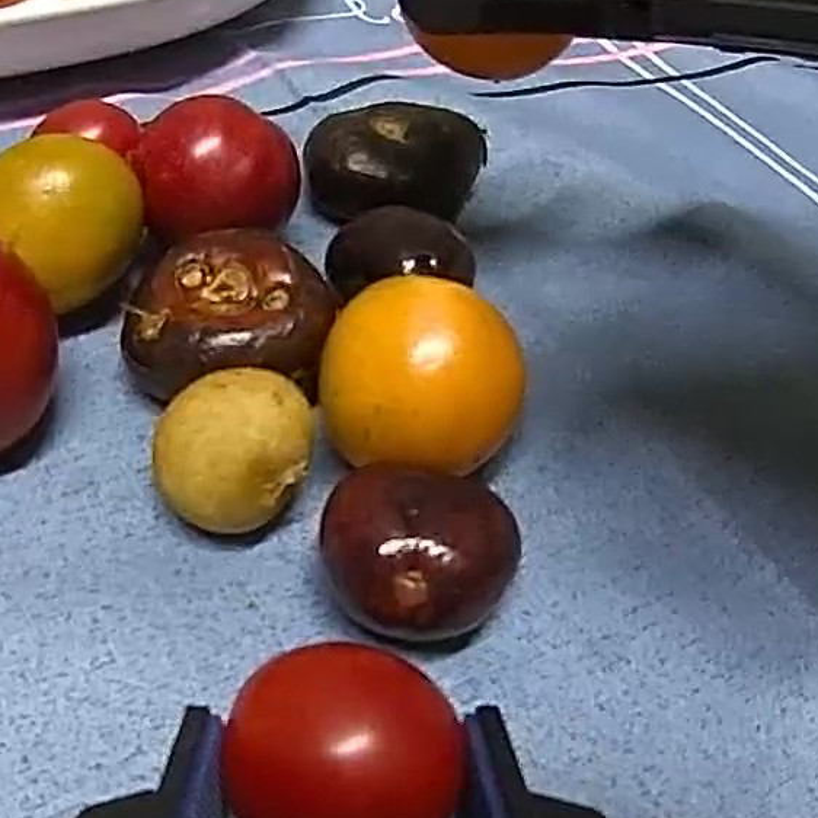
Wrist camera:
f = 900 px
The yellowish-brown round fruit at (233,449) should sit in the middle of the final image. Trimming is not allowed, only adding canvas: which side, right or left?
left
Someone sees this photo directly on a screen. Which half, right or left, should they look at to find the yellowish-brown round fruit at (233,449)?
left
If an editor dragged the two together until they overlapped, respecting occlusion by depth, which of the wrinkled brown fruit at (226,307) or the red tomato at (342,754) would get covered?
the wrinkled brown fruit
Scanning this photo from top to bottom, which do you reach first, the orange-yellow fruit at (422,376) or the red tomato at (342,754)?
the orange-yellow fruit
